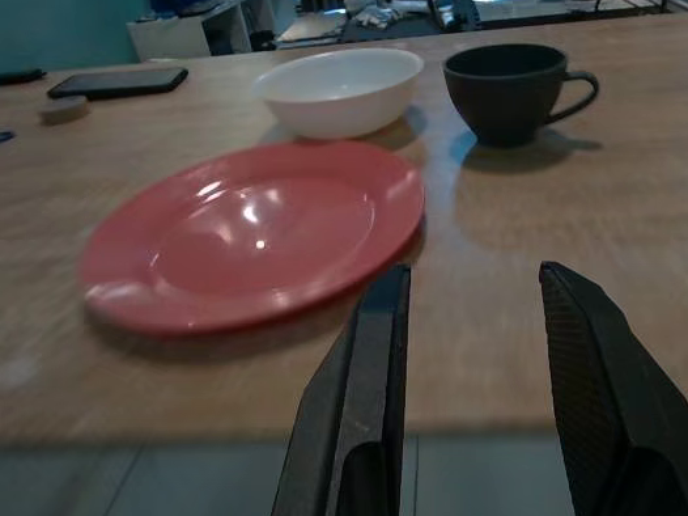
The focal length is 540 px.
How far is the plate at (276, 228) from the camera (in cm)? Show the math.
Real span ≈ 20.2 cm
Edges: (82, 282), (423, 189)
Span in pixels = √((423 − 82)² + (282 − 189)²) = 353 px
Depth = focal length × real span ÷ span in pixels = 540 × 20.2 ÷ 353 = 30.9 cm
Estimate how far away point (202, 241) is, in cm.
33.9
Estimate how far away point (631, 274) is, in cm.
27.6
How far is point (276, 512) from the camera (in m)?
0.061
